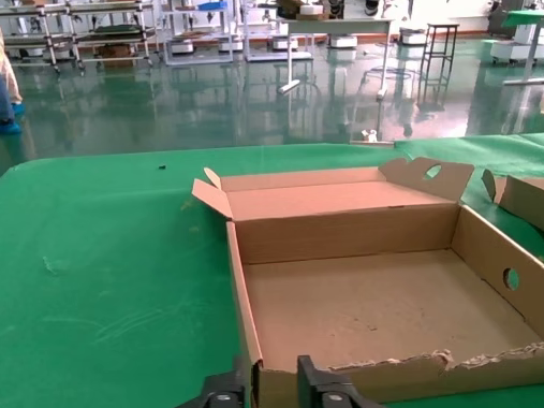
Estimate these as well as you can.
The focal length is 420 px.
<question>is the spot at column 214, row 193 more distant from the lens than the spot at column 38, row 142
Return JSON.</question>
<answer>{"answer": false}</answer>
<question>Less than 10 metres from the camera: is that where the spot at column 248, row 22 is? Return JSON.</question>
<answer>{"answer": true}</answer>
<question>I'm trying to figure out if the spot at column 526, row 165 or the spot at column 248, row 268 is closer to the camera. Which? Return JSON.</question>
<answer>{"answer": "spot at column 248, row 268"}</answer>
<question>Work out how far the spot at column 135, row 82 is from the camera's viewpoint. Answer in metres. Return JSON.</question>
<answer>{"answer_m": 4.04}</answer>
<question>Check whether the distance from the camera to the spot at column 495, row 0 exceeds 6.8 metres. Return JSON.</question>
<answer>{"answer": false}</answer>
